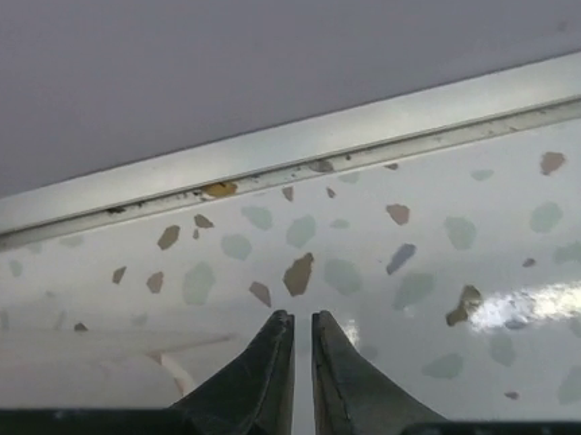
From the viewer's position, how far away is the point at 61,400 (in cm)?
25.4

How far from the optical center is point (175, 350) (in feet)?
0.81

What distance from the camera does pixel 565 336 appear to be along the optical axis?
0.21 meters

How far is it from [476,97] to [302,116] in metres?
0.08

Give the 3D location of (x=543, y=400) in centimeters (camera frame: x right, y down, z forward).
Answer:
(10.4, 7.5, 20.7)

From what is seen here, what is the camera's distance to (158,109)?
9.21 inches

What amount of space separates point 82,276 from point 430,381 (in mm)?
178

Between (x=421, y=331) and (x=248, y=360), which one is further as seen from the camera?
(x=421, y=331)

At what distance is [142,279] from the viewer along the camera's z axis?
10.30 inches

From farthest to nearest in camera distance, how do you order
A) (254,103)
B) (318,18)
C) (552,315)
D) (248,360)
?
(254,103) → (552,315) → (318,18) → (248,360)

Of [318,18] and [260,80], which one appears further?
[260,80]

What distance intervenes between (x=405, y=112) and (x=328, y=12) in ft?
0.23

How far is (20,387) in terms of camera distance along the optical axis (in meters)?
0.26

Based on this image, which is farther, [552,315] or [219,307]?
[219,307]

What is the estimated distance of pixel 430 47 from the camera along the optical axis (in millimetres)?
221

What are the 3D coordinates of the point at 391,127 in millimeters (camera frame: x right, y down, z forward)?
(46, -41, 244)

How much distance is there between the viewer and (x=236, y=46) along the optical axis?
7.85 inches

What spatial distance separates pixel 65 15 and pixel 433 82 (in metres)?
0.15

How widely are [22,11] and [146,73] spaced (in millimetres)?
49

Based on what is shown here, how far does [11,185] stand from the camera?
282 millimetres

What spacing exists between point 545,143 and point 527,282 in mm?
60

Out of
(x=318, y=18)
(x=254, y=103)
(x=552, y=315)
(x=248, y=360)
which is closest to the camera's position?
(x=248, y=360)

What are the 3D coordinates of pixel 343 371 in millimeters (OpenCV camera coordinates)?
(10, 29, 97)
